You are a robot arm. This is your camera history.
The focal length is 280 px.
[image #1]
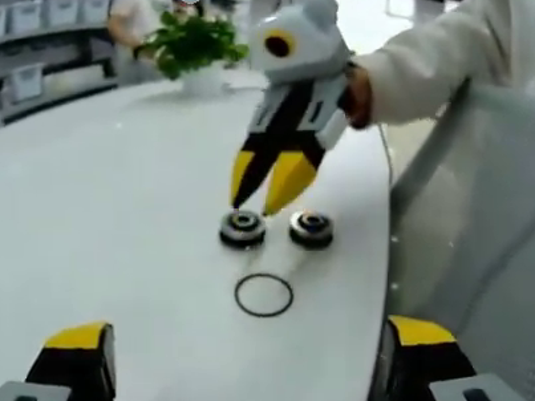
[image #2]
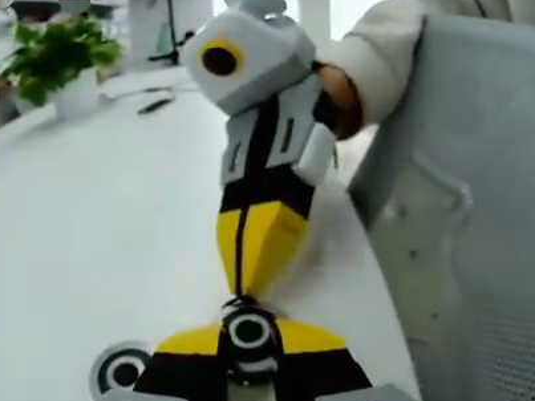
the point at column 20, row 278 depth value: 6.1 in.
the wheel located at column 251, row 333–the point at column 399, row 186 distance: 7.4 in.
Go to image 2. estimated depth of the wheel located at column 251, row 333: 4.9 in.
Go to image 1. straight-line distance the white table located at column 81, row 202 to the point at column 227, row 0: 168.0 in.
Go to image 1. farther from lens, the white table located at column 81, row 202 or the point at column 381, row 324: The white table located at column 81, row 202.
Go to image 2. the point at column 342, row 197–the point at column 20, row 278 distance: 11.5 in.
